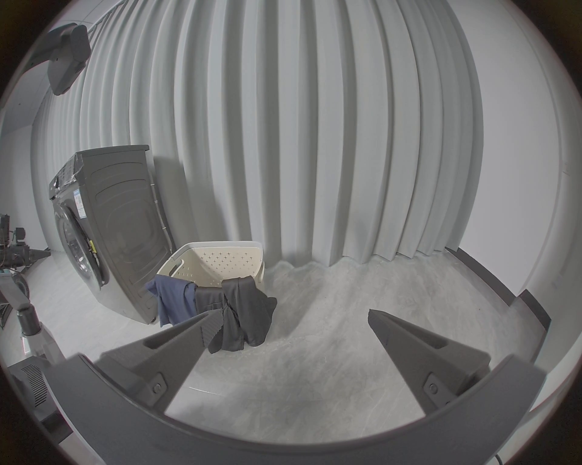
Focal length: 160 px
**Question:** What's the distance from my viewpoint to pixel <334, 372>? Give it in centimetres. Leave out the unit.
**Answer:** 45.6

**Question:** Which lies at a shorter distance from the camera: pixel <230, 109> or pixel <369, 188>?
**Answer:** pixel <230, 109>

**Question:** Pixel <221, 211> closer than pixel <320, 123>?
**Answer:** no

